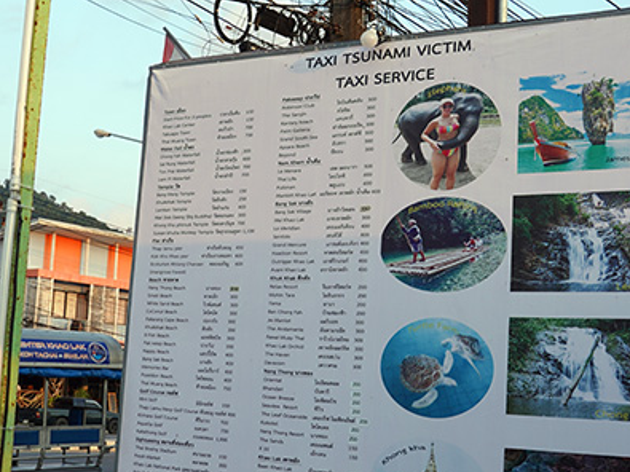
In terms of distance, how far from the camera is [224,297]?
5.27 metres

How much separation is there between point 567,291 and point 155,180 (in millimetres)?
2452

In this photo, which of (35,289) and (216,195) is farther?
(35,289)

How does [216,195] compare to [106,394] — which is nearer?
[216,195]

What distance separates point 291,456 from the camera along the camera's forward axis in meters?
4.89

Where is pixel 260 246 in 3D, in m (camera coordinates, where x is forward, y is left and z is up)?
(5.17, 0.28, -0.05)

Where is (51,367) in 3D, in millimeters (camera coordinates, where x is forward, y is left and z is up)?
(10699, 2756, -1369)

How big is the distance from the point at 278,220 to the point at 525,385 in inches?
59.8

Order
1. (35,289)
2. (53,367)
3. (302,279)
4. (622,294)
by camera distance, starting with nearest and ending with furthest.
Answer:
(622,294)
(302,279)
(53,367)
(35,289)

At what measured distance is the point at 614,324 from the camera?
13.7 ft

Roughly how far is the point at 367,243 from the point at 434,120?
2.18 ft

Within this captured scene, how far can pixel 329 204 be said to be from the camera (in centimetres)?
499

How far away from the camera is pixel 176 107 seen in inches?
223

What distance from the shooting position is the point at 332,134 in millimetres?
5066

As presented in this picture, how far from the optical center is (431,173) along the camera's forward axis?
15.5ft

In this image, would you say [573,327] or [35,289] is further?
[35,289]

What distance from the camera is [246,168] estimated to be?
5.33 metres

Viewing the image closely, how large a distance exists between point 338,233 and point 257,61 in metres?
1.13

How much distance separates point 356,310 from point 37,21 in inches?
86.9

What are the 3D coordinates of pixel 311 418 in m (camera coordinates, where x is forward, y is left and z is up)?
(4.85, 0.01, -0.86)

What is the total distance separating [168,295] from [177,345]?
11.0 inches

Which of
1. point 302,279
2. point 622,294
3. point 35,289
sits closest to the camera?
point 622,294

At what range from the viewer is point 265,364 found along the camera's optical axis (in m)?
5.05
